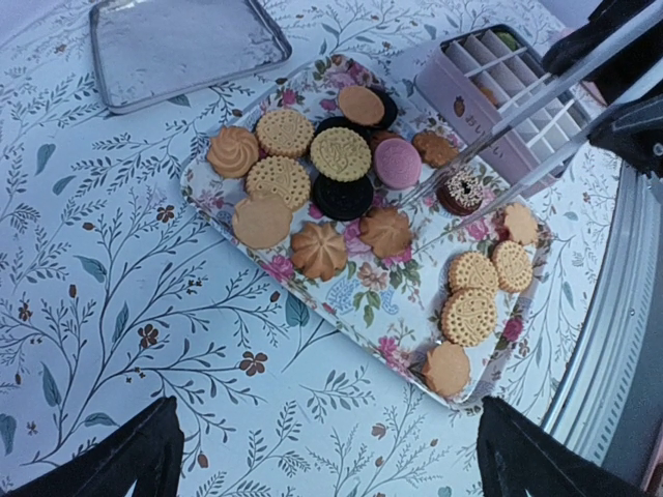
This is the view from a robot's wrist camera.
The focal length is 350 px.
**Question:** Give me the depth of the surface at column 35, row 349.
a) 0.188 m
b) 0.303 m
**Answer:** a)

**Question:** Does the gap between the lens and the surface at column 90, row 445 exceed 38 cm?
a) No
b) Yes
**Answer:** a)

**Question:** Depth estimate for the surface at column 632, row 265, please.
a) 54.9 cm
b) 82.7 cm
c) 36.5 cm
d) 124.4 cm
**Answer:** c)

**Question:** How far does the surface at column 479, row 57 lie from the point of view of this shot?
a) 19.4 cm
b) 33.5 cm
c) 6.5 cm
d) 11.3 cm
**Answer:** b)

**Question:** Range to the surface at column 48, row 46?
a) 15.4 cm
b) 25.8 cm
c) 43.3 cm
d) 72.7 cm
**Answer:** b)

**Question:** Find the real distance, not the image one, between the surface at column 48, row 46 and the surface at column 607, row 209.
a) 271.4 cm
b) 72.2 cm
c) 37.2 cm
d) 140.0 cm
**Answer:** b)

